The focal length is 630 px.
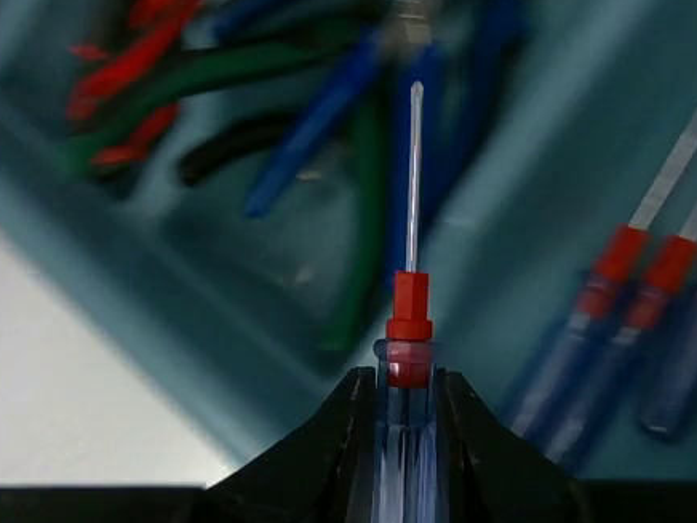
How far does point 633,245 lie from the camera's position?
0.751 ft

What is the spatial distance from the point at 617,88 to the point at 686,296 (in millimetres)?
80

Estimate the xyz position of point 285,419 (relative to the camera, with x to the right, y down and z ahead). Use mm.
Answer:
(-21, 53, 213)

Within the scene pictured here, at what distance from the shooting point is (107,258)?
0.813ft

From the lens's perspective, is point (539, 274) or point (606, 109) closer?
point (606, 109)

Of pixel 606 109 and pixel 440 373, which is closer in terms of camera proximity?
pixel 440 373

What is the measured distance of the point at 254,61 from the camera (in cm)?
23.7

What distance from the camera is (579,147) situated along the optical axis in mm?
217

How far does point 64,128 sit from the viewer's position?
1.062ft

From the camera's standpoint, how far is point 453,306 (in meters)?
0.220

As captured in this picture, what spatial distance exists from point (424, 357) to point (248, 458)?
0.094 meters

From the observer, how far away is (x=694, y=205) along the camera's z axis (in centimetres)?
22.6

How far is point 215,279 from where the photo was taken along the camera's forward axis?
0.271m

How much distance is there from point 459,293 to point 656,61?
109 millimetres

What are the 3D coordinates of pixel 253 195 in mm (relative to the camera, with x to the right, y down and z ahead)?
(-38, -26, 259)

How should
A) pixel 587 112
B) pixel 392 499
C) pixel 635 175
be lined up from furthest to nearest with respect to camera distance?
pixel 635 175
pixel 587 112
pixel 392 499

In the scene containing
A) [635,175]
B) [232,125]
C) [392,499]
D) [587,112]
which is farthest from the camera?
[232,125]

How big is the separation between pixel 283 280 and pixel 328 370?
0.179ft

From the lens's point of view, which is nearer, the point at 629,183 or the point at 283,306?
the point at 629,183

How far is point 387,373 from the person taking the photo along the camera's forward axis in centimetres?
13.0

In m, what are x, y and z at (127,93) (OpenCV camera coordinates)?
(-0.083, -0.063, 0.249)

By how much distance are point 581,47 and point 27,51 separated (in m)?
0.258

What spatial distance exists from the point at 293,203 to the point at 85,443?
173 mm
